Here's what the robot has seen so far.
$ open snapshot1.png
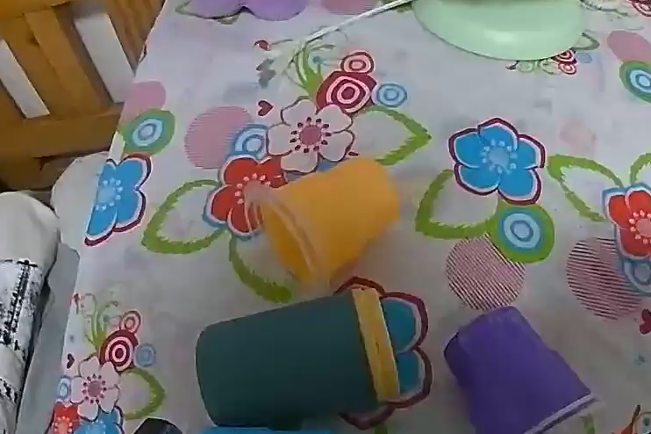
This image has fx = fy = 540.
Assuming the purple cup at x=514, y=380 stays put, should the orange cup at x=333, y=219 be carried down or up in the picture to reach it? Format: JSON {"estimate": "down"}
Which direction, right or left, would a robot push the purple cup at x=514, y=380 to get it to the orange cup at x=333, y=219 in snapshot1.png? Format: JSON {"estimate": "left"}
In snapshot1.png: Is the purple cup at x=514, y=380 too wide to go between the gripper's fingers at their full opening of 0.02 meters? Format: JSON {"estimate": true}
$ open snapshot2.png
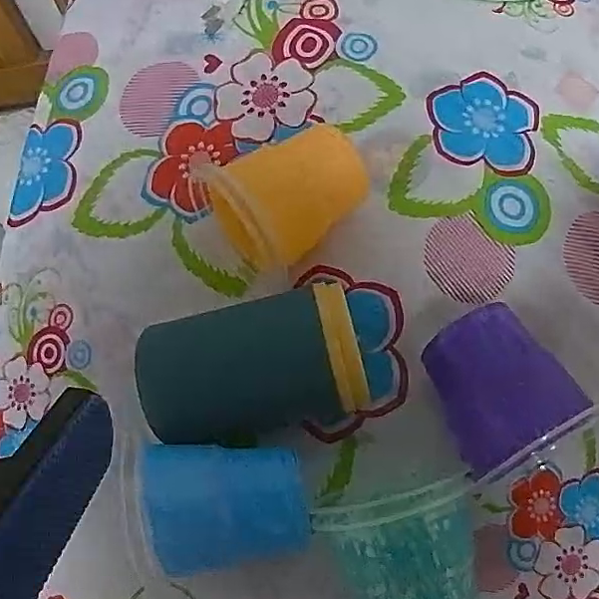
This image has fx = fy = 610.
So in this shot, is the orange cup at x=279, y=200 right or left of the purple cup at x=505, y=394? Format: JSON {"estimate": "left"}
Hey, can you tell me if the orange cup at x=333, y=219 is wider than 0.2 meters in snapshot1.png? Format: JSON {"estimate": false}
